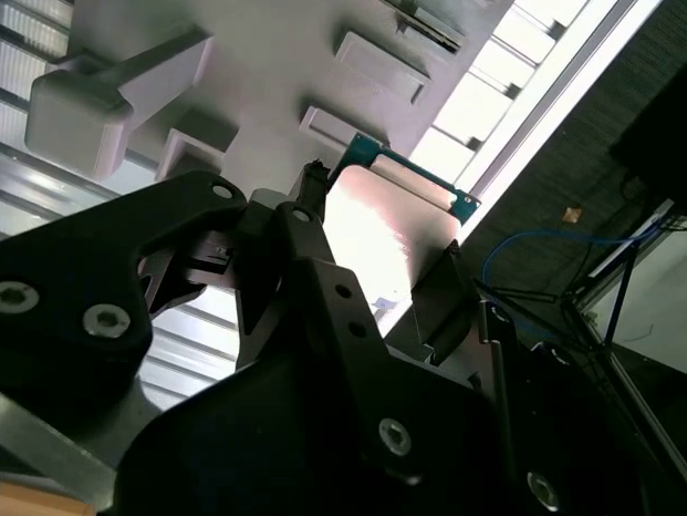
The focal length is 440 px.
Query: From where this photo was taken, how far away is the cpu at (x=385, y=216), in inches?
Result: Somewhere near 5.8 in.
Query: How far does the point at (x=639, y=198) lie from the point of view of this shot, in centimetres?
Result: 122.5 cm from the camera.
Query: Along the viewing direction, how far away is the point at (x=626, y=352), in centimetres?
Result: Around 143.3 cm.
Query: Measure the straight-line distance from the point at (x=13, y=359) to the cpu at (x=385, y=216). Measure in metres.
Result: My estimate is 0.109 m.
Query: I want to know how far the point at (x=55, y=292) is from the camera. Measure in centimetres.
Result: It's 6.6 cm away.
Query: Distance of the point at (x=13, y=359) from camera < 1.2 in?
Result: No
